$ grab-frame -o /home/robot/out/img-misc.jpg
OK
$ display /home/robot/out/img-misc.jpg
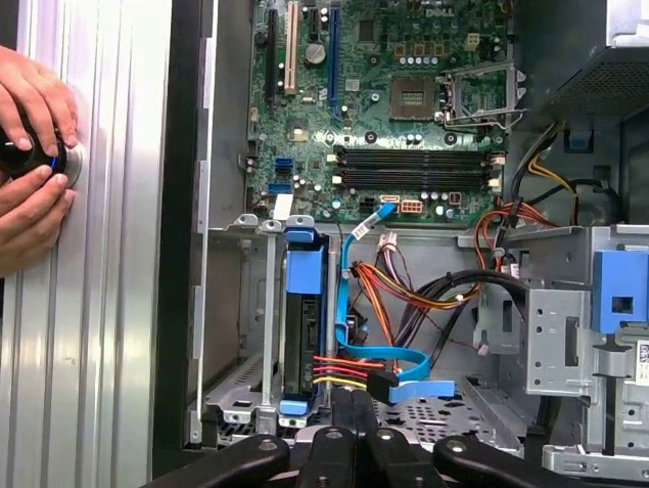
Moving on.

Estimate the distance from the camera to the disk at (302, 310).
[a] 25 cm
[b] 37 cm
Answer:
a
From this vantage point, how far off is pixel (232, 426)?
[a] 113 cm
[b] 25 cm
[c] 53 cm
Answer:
b
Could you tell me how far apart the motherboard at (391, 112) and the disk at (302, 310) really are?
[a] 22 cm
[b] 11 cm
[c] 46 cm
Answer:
a
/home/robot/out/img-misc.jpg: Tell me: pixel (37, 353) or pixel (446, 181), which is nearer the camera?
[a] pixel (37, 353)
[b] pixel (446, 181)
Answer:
b
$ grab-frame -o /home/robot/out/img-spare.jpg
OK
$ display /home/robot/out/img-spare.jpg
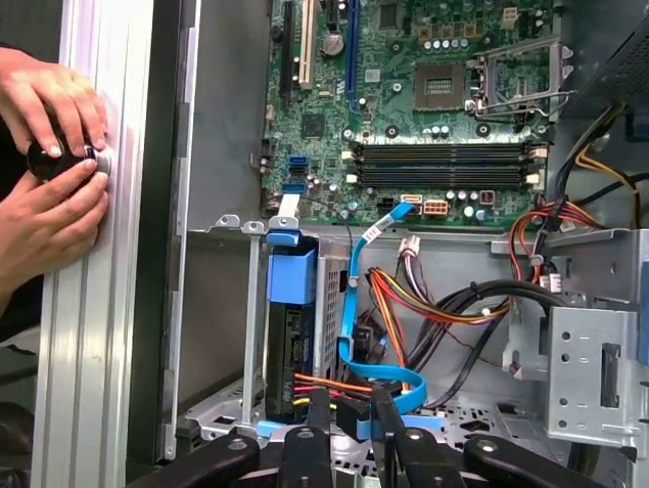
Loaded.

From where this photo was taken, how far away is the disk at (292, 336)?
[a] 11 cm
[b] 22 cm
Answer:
b
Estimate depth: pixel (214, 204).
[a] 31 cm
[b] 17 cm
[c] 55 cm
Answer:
a
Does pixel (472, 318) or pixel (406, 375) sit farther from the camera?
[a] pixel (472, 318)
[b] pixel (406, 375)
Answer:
a
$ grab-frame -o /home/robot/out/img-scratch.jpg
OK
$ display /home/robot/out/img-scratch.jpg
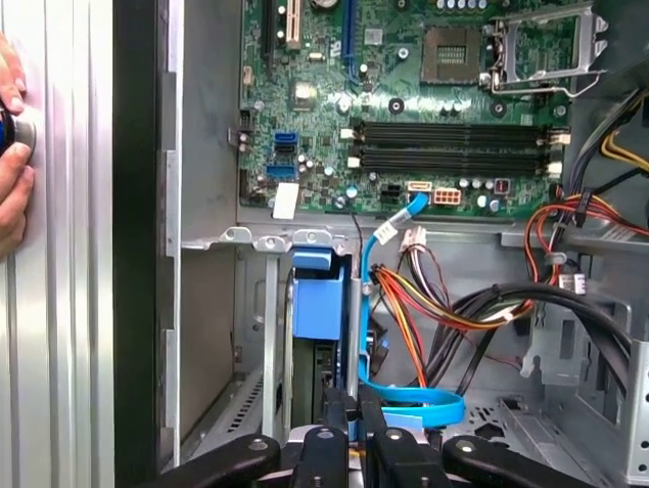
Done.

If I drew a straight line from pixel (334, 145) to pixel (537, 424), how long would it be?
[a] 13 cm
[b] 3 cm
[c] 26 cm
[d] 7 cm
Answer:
c
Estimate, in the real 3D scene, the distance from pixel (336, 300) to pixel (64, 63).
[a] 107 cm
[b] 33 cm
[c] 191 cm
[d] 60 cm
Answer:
b
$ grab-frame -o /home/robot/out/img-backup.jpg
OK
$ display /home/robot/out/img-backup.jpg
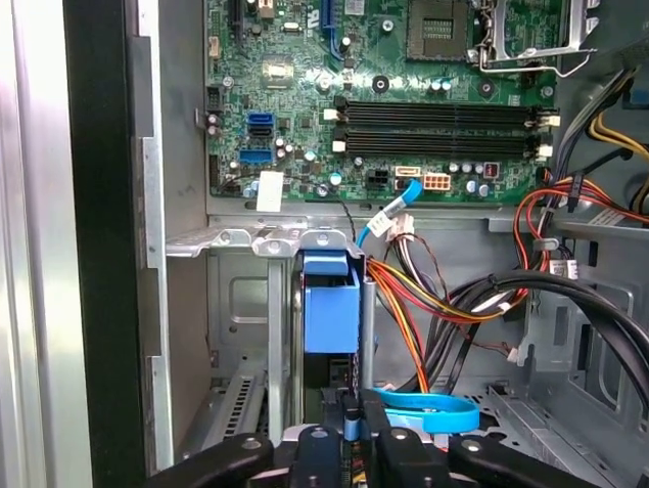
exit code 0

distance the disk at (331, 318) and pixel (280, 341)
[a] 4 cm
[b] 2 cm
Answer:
b
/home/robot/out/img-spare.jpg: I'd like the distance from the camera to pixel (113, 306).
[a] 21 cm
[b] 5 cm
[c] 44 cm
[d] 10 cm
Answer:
c
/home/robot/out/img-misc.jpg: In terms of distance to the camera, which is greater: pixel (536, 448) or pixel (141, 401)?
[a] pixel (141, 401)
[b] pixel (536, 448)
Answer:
a
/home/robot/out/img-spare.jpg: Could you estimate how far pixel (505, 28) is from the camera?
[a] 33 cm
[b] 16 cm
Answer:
a
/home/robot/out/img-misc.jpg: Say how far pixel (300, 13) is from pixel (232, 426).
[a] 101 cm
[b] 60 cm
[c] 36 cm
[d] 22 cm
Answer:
c
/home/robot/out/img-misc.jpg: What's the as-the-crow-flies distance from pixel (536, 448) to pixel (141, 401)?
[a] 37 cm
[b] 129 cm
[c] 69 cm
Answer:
a
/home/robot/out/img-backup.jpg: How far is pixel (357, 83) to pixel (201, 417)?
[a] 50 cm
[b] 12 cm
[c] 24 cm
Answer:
c
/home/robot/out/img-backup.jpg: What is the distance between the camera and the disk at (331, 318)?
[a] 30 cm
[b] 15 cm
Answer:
b
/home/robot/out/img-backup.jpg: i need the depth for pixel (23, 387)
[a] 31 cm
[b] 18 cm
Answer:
a
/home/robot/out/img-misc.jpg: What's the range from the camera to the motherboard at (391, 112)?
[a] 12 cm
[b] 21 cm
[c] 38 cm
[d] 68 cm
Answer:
c
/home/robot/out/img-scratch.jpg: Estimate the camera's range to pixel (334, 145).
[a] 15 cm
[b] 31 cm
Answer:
b
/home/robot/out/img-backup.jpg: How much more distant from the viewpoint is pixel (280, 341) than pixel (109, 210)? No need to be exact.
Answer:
3 cm.
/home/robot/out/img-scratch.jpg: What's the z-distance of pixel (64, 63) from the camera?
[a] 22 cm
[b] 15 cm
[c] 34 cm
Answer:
c
